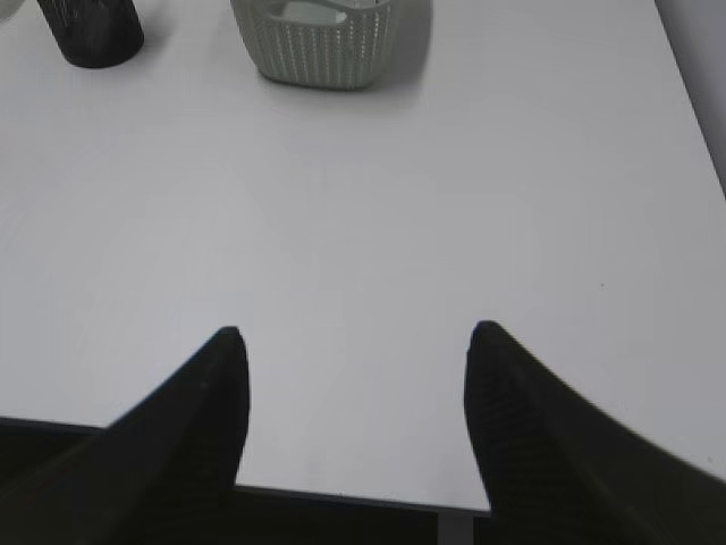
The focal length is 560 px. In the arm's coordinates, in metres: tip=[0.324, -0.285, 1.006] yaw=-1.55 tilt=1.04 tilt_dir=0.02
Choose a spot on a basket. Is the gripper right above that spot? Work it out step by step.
Basket: pixel (298, 48)
Going straight down, the gripper lands at: (360, 536)
Error right in the picture ≈ -0.044 m
Error up in the picture ≈ 0.362 m
Picture right, in the arm's axes = (cos(yaw), sin(yaw)) = (cos(-1.55), sin(-1.55)) = (0.021, -1.000)
Picture up, in the arm's axes = (-sin(yaw), cos(yaw)) = (1.000, 0.021)
Move = error right × picture right + error up × picture up = -0.044 × (0.021, -1.000) + 0.362 × (1.000, 0.021) = (0.361, 0.052) m
New position = tip + move = (0.324, -0.285) + (0.361, 0.052) = (0.685, -0.233) m
Distance to move = √(0.361² + 0.052²) = 0.365 m
Lined up (within 0.02 m)? 0.365 ≥ 0.02, so no
